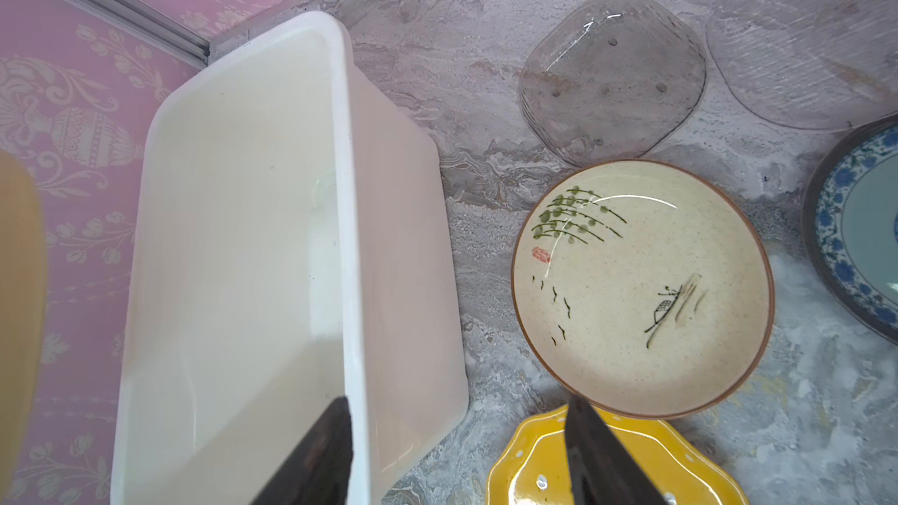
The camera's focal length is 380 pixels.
Would the pale plate seen at (x=643, y=285) need to be nudged right or left to be horizontally centred in the image? Return JSON.

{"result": "left"}

In the frame, is the yellow scalloped plate seen at (x=529, y=498) left or right of the gripper jaws? Return JSON.

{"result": "right"}

The pale plate seen at (x=643, y=285): which way does the plastic bin seen at (x=291, y=304) have to move to get there, right or left? Return JSON.

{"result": "right"}

